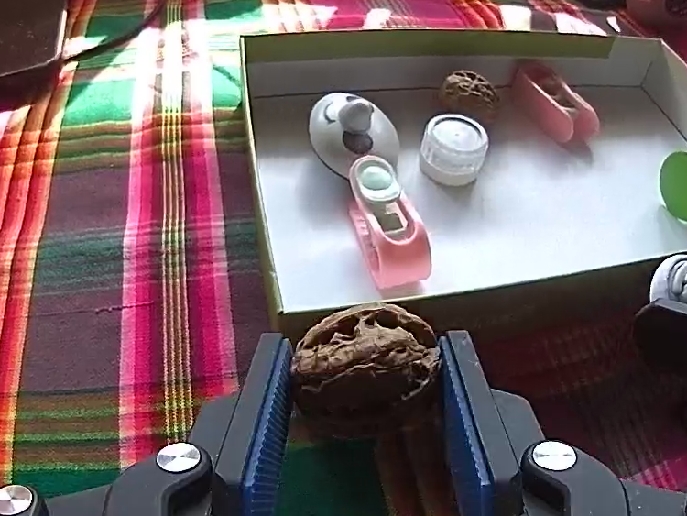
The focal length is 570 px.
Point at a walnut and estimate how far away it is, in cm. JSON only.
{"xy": [364, 374], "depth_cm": 10.5}
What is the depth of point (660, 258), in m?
0.172
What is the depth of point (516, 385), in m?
0.175
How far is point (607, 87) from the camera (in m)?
0.307
